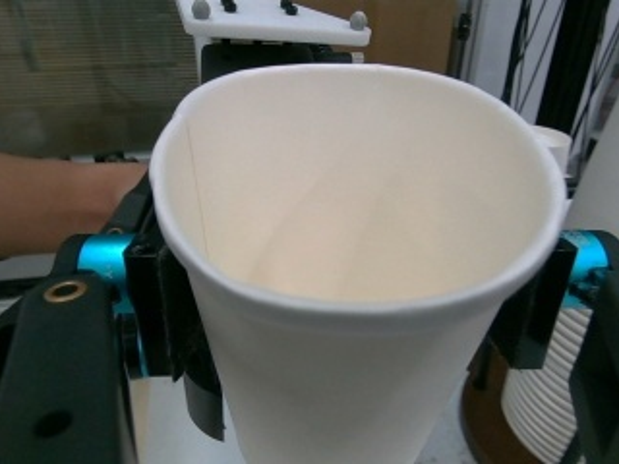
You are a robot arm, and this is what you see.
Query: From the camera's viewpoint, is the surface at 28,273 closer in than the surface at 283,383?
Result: no
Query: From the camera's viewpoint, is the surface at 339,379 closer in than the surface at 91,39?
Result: yes
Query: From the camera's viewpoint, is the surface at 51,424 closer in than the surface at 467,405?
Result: yes
